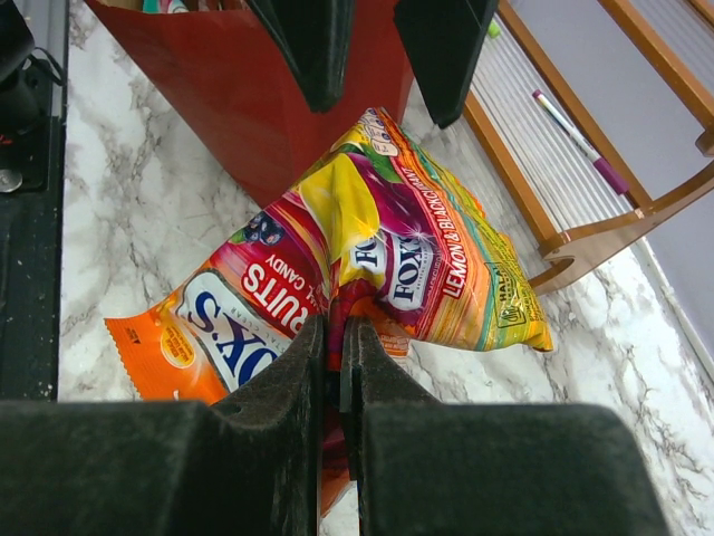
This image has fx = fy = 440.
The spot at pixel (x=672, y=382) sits 0.527 meters from the camera.
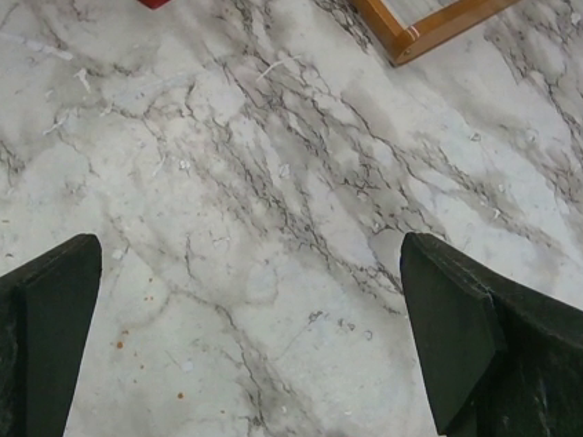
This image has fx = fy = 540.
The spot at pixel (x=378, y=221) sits 0.373 meters from the camera.
